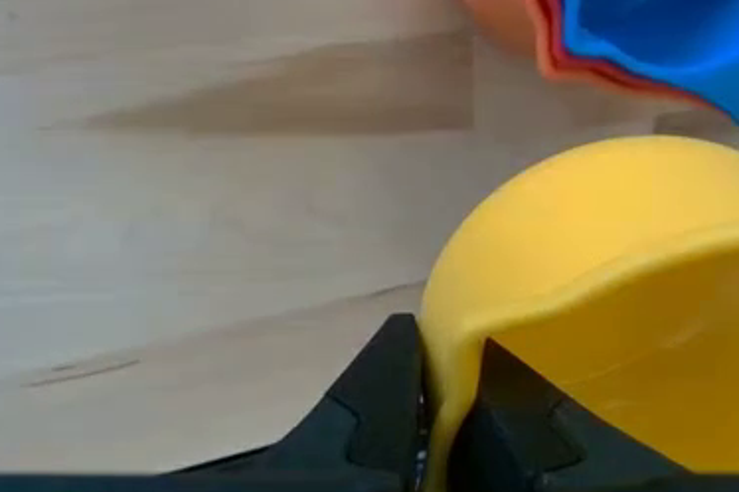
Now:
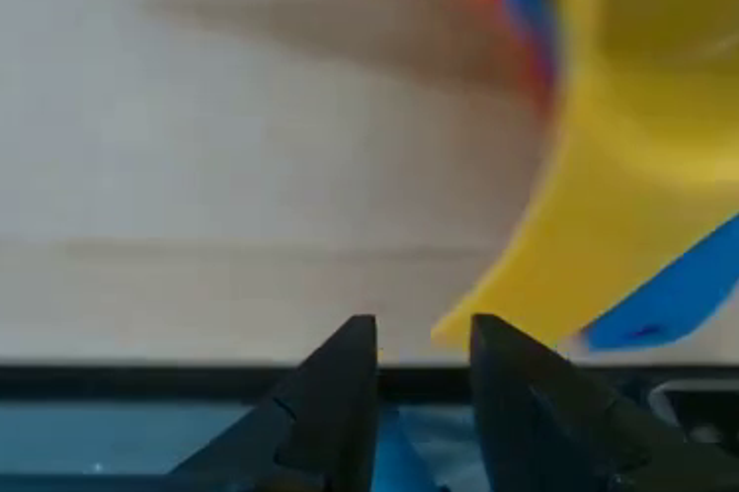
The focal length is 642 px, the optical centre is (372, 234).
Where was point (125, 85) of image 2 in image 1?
[81, 203]
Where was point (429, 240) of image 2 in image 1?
[384, 280]
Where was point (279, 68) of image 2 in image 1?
[215, 155]
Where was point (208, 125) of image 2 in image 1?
[163, 222]
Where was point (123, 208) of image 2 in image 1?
[98, 322]
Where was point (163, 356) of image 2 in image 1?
[162, 468]
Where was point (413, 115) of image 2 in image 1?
[340, 169]
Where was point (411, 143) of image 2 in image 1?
[345, 194]
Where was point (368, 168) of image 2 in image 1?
[313, 227]
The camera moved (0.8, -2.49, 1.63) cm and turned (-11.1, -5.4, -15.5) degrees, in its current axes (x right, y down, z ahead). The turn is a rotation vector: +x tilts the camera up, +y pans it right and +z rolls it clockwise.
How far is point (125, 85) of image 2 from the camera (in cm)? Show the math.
Match in image 1: (81, 203)
Lens distortion: small
Without the rotation = (81, 203) rotated by (11.1, 5.4, 15.5) degrees = (176, 11)
Disparity in y = 11 - 85 = -74 px
Pixels from centre = 11 - 234 = -223 px
Depth = (focal length * move down - pixels from centre * move ahead) / disparity = (642 * (-2.49) - (-223) * 1.63) / (-74) = (-1598.58 - (-363.49)) / (-74) = -1235.09 / (-74) = 16.7 cm
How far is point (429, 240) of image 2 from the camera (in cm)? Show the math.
Match in image 1: (384, 280)
Lens distortion: small
Without the rotation = (384, 280) rotated by (11.1, 5.4, 15.5) degrees = (448, 166)
Disparity in y = 166 - 240 = -74 px
Pixels from centre = 166 - 234 = -68 px
Depth = (focal length * move down - pixels from centre * move ahead) / disparity = (642 * (-2.49) - (-68) * 1.63) / (-74) = (-1598.58 - (-110.84)) / (-74) = -1487.74 / (-74) = 20.1 cm
